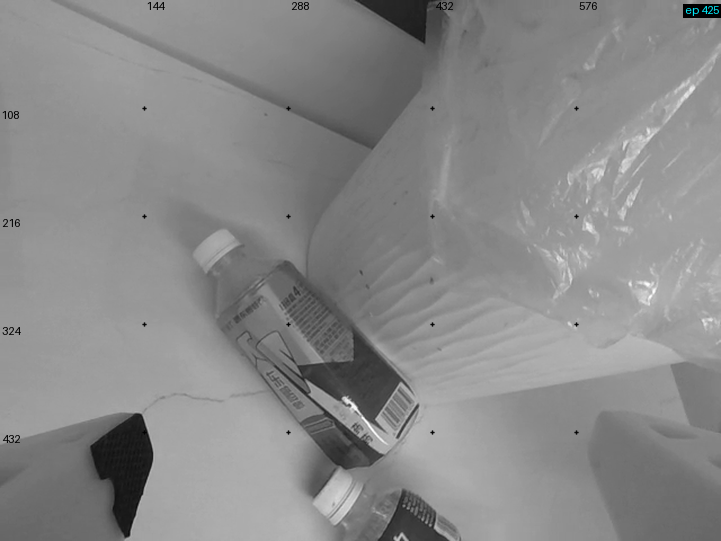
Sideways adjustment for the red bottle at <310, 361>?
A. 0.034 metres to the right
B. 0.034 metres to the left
B. 0.034 metres to the left
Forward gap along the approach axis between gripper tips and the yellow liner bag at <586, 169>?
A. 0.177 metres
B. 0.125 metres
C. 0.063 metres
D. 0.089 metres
D. 0.089 metres
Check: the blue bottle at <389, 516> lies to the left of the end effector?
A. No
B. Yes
A. No
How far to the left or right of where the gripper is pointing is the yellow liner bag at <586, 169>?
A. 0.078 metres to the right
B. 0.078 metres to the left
A. 0.078 metres to the right
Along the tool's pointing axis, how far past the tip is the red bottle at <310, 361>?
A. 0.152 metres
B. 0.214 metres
A. 0.152 metres
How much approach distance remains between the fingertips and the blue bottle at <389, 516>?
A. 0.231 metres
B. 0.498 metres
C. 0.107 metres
C. 0.107 metres
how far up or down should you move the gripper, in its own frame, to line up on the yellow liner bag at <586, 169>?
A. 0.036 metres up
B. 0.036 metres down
A. 0.036 metres up
